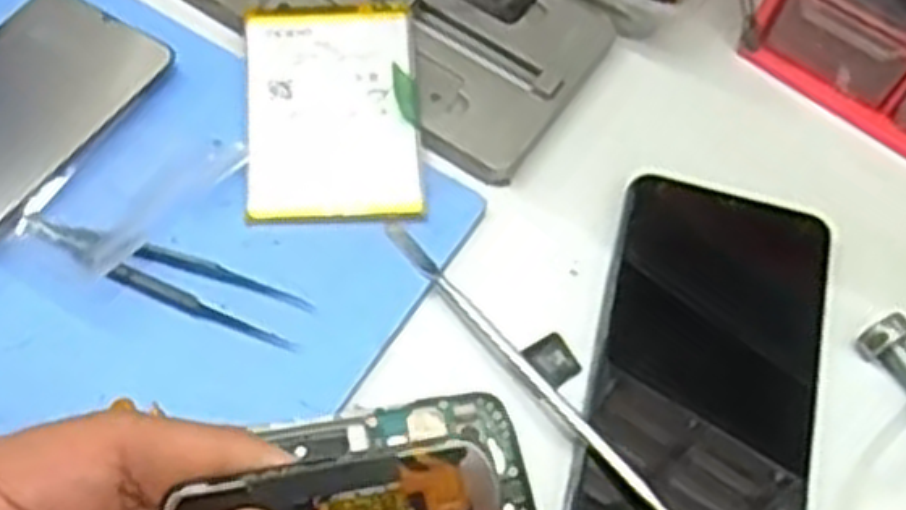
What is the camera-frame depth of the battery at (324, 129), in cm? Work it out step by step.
Opposite edges: (336, 9), (336, 222)
True size across the line of sight ≈ 7.9 cm
Size in the image = 222 - 9 = 213 px
Focal length ≈ 1170 px
Depth = focal length · true size / size in the image = 1170 · 7.9 / 213 = 43.4 cm
